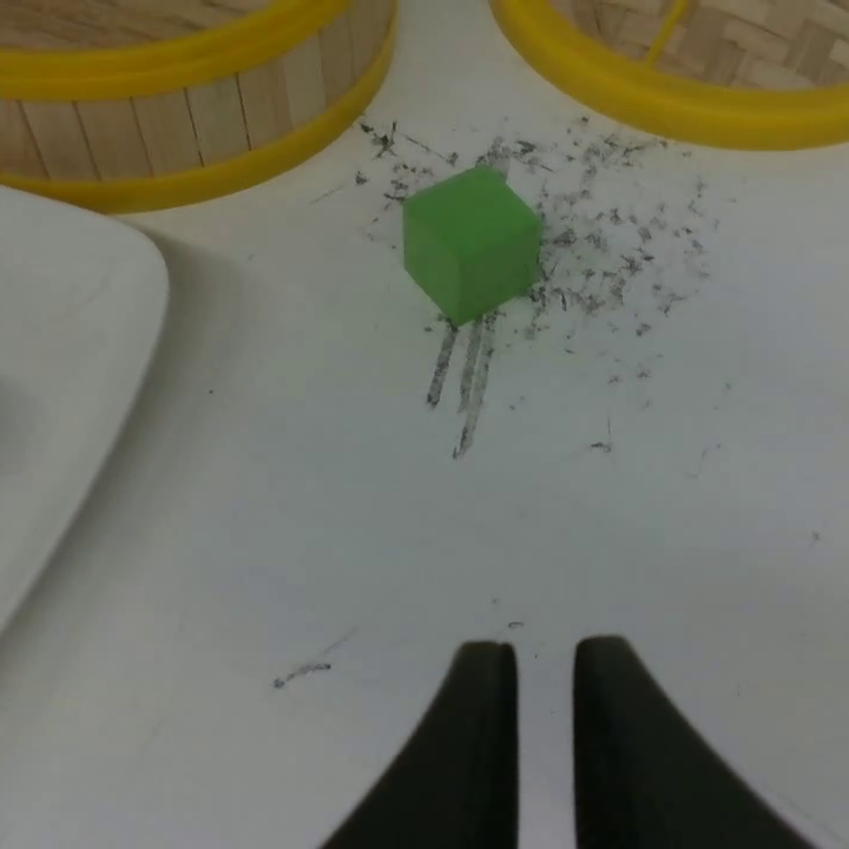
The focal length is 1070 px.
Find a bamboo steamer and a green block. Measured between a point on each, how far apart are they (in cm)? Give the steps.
Bamboo steamer: at (116, 104), depth ≈ 35.3 cm
Green block: at (472, 228), depth ≈ 35.1 cm
Offset in the image plane ≈ 12.4 cm
Depth offset = 35.3 - 35.1 = 0.2 cm
Straight-line distance = sqrt(offset in the image plane^2 + depth offset^2) = sqrt(12.4^2 + 0.2^2) = 12.4 cm
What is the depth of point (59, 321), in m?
0.36
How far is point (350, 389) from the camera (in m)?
0.35
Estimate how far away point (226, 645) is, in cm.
30.5
